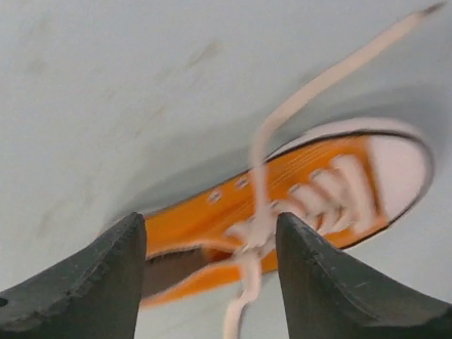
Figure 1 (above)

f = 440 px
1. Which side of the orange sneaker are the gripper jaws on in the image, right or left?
left
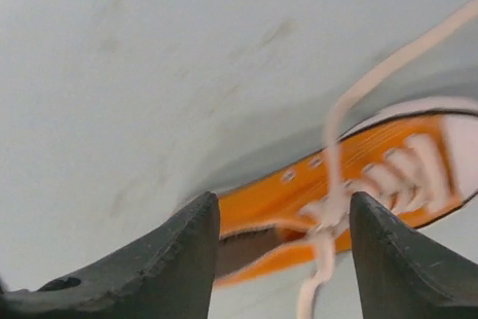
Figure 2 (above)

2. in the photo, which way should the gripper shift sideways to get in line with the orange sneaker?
right
